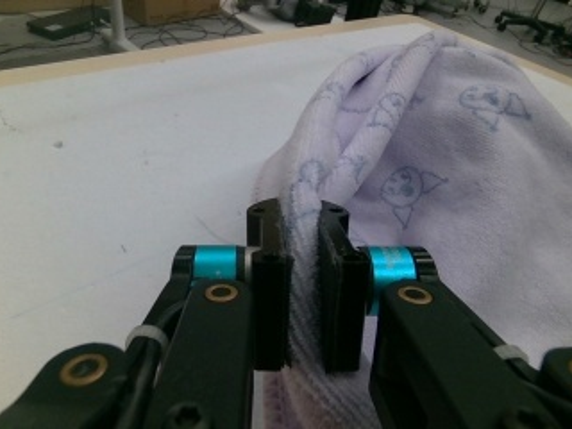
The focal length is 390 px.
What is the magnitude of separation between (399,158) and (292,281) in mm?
113

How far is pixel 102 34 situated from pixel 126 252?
196.4 cm

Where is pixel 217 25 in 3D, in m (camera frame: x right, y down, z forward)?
(-0.397, -1.085, 2.188)

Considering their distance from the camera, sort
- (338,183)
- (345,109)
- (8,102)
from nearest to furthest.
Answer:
(338,183)
(345,109)
(8,102)

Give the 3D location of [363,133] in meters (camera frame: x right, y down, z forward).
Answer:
(0.028, -0.029, 0.142)

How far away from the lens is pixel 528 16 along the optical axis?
10.186 ft

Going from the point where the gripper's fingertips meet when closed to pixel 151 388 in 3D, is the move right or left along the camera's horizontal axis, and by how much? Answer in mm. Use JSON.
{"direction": "left", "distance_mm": 22}

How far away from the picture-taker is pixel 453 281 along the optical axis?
0.155 metres

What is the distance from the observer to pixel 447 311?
6.8cm

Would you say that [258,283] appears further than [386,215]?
No

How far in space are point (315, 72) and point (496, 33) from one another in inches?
130.40

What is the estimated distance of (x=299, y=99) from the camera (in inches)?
13.01

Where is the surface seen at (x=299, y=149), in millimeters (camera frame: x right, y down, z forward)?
(4, -20, 119)

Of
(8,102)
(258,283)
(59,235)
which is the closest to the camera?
(258,283)

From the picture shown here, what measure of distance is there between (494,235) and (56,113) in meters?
0.276

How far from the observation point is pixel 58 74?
30.5 cm

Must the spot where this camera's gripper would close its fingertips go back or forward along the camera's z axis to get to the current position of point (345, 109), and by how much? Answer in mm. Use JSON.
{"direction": "forward", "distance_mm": 45}

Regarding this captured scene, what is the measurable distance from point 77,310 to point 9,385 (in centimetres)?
3.5

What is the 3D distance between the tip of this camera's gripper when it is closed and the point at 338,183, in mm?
28

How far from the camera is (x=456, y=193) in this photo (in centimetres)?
17.7

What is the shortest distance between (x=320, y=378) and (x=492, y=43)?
3313 millimetres

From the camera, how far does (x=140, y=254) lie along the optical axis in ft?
0.603

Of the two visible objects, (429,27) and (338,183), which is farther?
(429,27)

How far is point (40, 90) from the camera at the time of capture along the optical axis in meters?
0.276

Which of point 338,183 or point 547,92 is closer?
point 338,183

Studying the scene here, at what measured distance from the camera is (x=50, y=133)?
0.790 feet

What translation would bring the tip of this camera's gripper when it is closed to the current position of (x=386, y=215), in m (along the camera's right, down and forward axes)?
(0.043, -0.006, 0.064)
